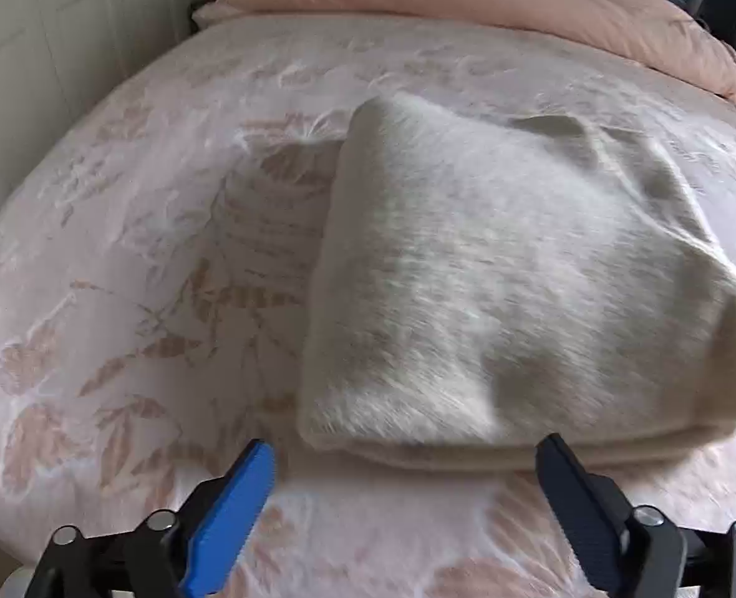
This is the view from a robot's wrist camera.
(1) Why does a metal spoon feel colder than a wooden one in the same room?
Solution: Metal conducts heat away from your hand faster than wood does.
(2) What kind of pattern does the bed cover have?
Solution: The bed cover has a pattern of leaves and flowers.
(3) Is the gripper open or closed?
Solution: The gripper is open, with its two fingers spread wide apart.
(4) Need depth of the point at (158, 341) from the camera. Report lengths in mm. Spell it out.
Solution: one hundred eighty-five millimetres
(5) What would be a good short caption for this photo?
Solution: Gripper over folded fabric on a bed
